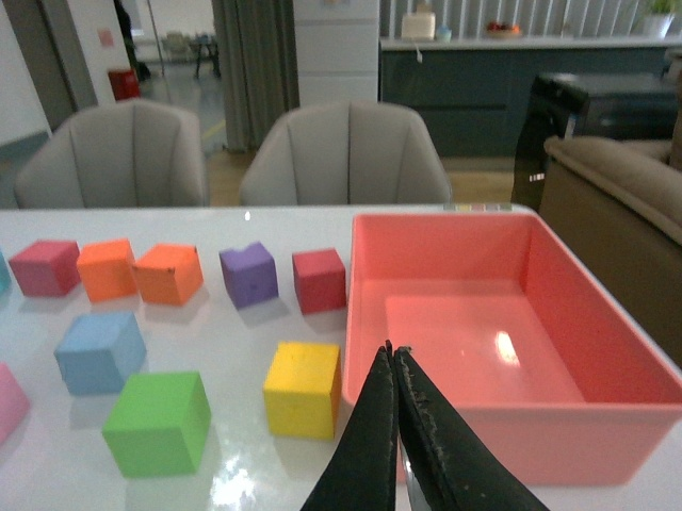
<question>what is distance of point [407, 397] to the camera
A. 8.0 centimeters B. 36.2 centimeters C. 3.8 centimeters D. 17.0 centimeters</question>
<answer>A</answer>
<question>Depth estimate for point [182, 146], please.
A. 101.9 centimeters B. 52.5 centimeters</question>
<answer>A</answer>
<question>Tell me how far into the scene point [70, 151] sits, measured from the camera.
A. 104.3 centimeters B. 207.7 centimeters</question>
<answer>A</answer>
